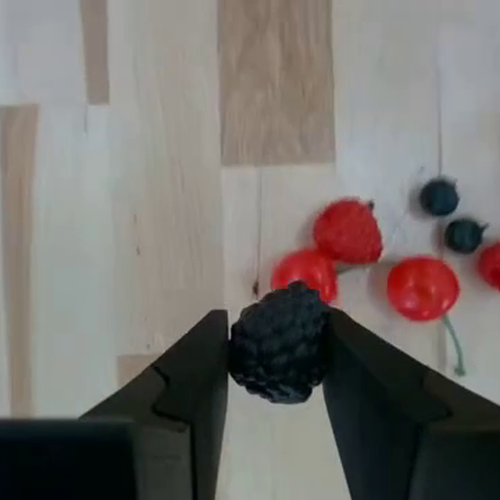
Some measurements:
Would it be false to say the red cherry at column 422, row 289 is to the left of the dark blackberry from the camera's view?
=> yes
If the gripper is at the image centre, which way, right or left, must it move in the image to reach the red cherry at column 422, row 289?
=> right
If a grayscale depth render shows close things white and distant things black, which would be blacker, the red cherry at column 422, row 289 or the dark blackberry?
=> the red cherry
